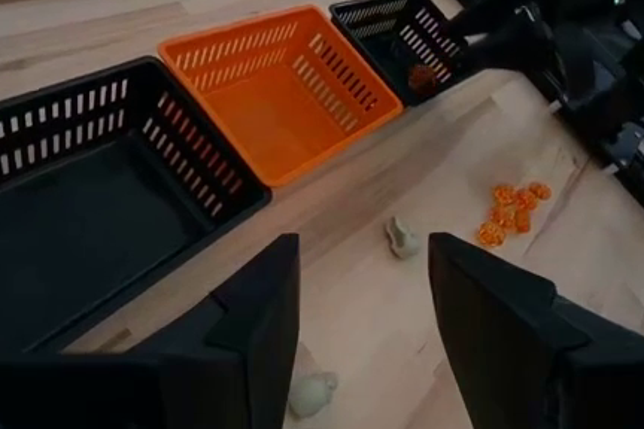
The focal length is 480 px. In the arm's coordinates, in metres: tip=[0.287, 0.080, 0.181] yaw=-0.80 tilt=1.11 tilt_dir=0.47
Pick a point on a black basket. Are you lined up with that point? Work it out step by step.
Black basket: at (32, 204)
Going straight down, the gripper lands at: (152, 418)
Error right in the image ≈ -0.088 m
Error up in the image ≈ 0.095 m
Image right, in the arm's axes = (cos(yaw), sin(yaw)) = (cos(-0.80), sin(-0.80)) = (0.697, -0.717)
Image up, in the arm's axes = (-sin(yaw), cos(yaw)) = (0.717, 0.697)
Move = error right × image right + error up × image up = -0.088 × (0.697, -0.717) + 0.095 × (0.717, 0.697) = (0.007, 0.129) m
New position = tip + move = (0.287, 0.080) + (0.007, 0.129) = (0.294, 0.209) m
Length of the move = √(0.007² + 0.129²) = 0.129 m
Lined up (within 0.02 m)? 0.129 ≥ 0.02, so no
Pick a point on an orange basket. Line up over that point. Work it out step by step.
Orange basket: at (289, 93)
Going straight down, the gripper lands at: (152, 418)
Error right in the image ≈ 0.053 m
Error up in the image ≈ 0.251 m
Image right, in the arm's axes = (cos(yaw), sin(yaw)) = (cos(-0.80), sin(-0.80)) = (0.697, -0.717)
Image up, in the arm's axes = (-sin(yaw), cos(yaw)) = (0.717, 0.697)
Move = error right × image right + error up × image up = 0.053 × (0.697, -0.717) + 0.251 × (0.717, 0.697) = (0.217, 0.137) m
New position = tip + move = (0.287, 0.080) + (0.217, 0.137) = (0.504, 0.217) m
Length of the move = √(0.217² + 0.137²) = 0.257 m
Lined up before moving (within 0.02 m)? 0.257 ≥ 0.02, so no
